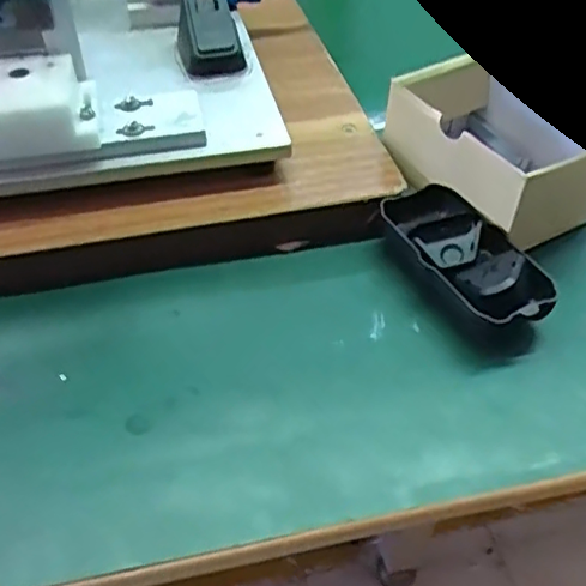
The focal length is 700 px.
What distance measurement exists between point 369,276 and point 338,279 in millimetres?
19

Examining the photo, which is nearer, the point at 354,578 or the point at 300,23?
the point at 300,23

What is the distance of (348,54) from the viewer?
0.93 metres

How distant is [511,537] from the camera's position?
3.481 ft

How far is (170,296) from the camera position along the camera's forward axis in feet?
1.31

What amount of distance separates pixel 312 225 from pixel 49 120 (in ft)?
0.53

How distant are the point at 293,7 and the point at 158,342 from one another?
35.5cm

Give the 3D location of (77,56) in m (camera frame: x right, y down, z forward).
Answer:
(-0.136, -0.149, 0.439)

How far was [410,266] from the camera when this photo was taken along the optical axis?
41.4 centimetres

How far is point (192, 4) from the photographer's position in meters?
0.49

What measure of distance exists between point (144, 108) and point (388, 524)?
0.28m

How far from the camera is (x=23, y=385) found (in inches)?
14.30

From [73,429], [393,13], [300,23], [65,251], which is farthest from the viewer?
[393,13]

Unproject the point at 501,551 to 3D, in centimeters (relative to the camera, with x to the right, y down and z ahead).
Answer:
(31.4, 38.9, 106.0)

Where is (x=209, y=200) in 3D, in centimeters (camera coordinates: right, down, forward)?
(-5.0, -5.5, 41.4)

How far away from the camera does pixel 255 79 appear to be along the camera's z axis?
1.590ft

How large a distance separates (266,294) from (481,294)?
4.66 inches

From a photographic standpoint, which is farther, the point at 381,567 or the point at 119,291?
the point at 381,567

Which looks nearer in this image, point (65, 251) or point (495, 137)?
point (65, 251)

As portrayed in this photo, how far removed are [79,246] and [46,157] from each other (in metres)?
0.05

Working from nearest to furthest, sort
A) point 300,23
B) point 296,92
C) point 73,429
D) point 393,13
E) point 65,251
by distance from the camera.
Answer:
point 73,429 < point 65,251 < point 296,92 < point 300,23 < point 393,13

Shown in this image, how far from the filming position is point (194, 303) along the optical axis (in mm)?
396

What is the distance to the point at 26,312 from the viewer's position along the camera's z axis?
15.29 inches
